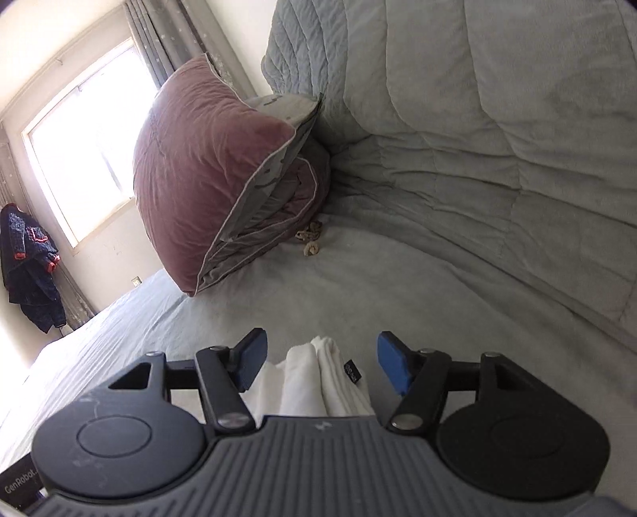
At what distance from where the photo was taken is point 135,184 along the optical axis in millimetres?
566

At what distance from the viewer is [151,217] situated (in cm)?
51.9

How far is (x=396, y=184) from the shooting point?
447mm

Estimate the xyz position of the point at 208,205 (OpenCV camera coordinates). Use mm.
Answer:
(-186, -98, 458)

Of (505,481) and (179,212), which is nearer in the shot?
(505,481)

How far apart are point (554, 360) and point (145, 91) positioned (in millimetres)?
2810

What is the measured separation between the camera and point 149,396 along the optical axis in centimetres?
5.9

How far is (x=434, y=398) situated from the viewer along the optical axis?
0.063 metres

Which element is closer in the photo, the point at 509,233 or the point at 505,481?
the point at 505,481

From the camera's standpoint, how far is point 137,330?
2.304 feet

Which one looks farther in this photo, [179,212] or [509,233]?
[179,212]

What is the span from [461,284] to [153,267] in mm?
2456

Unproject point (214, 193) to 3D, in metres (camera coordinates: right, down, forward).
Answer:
(-0.171, -0.114, 0.447)

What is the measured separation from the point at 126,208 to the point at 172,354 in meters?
2.119

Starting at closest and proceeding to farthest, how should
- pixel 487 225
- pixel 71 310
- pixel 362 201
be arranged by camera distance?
pixel 487 225
pixel 362 201
pixel 71 310

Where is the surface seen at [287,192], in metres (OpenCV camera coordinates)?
(-0.078, -0.168, 0.674)

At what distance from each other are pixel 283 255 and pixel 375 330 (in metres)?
0.366

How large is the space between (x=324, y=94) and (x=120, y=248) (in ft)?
7.504

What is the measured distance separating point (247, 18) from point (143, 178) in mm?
1275

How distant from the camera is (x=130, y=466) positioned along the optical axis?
37 mm

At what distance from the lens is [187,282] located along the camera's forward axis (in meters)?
0.568

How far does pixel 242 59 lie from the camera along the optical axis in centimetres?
173.7

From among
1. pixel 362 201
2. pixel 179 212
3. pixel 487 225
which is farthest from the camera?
pixel 362 201
